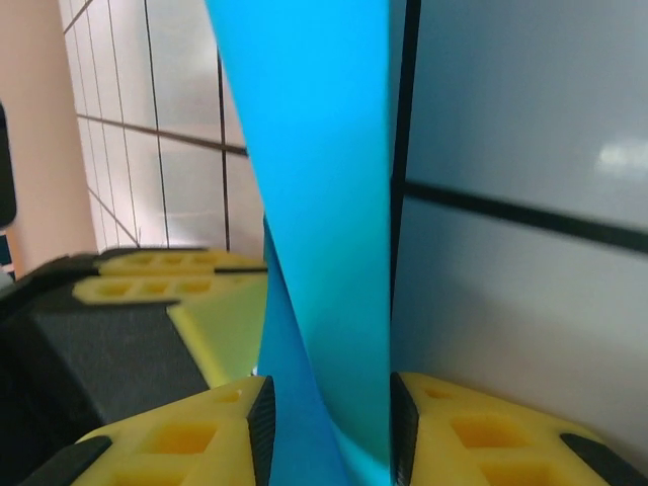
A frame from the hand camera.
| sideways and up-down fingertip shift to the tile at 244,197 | 3cm left, then 2cm up |
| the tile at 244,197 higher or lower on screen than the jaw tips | higher |
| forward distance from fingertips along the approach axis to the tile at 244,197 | 8cm |
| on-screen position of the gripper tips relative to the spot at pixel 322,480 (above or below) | above |
